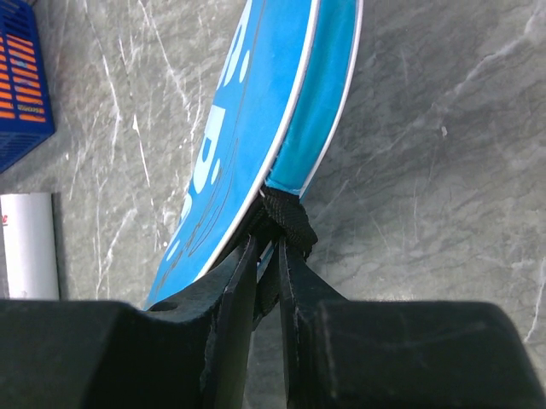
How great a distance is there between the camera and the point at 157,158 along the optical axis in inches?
16.36

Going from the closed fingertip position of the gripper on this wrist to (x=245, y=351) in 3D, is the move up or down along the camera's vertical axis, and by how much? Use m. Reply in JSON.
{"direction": "down", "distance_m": 0.029}

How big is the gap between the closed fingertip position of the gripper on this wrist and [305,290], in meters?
0.065

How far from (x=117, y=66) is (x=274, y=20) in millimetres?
374

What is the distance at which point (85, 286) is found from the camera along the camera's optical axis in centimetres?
51.3

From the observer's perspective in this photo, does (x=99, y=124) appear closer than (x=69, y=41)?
Yes

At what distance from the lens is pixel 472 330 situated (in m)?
0.032

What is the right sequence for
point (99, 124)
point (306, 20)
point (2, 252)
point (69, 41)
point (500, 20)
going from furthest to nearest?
point (2, 252) > point (69, 41) > point (99, 124) > point (500, 20) > point (306, 20)

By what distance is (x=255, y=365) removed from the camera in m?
0.349

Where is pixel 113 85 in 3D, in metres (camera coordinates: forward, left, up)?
(0.456, 0.227, 0.161)

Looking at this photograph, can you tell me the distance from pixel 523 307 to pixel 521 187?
8.3 cm

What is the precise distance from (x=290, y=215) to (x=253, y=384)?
0.284 metres

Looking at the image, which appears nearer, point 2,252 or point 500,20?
point 500,20

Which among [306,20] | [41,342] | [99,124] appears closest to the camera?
[41,342]

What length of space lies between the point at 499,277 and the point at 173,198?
13.18 inches

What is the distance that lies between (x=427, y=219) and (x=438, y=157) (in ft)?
0.157

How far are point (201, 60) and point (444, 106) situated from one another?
0.847 feet

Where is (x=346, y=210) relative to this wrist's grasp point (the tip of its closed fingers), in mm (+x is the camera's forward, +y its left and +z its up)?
(141, -64, 11)

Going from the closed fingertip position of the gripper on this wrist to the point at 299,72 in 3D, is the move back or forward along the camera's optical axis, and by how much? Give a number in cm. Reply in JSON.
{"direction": "back", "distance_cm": 2.2}

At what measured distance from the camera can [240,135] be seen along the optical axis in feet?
0.595

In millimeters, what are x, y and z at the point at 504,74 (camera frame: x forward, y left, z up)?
(228, -155, 88)

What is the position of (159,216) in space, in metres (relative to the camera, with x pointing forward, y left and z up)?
(0.417, 0.149, -0.017)

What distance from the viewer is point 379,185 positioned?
0.275 meters

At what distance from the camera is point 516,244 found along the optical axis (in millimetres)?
228

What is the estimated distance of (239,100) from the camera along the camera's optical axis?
0.201 metres

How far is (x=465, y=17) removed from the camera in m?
0.238

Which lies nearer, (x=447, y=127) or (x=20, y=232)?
(x=447, y=127)
